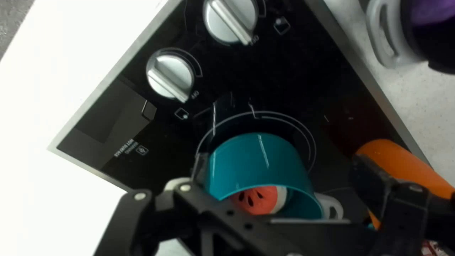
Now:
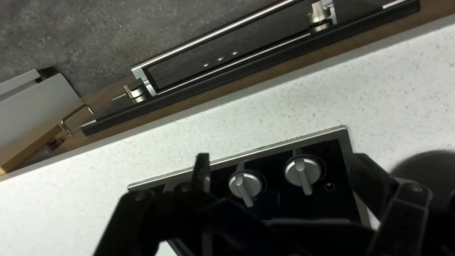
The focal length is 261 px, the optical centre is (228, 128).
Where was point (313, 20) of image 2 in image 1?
out of view
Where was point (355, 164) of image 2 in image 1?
on the gripper
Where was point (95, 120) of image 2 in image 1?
hidden
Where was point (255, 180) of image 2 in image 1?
[176, 61]
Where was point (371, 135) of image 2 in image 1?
out of view
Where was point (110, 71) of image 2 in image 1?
hidden
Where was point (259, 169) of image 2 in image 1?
[176, 45]
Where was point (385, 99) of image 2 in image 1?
out of view
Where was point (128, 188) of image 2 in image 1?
[48, 148]
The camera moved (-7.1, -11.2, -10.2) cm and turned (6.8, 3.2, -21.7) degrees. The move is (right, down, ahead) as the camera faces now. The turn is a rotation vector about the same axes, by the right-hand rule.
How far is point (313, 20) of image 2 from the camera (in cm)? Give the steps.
Same point in image 1: out of view, so can't triangulate
Estimated depth: about 41.6 cm
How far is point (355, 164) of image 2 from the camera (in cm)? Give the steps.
Same point in image 1: it moves with the camera, so can't triangulate
Estimated depth: about 15.2 cm
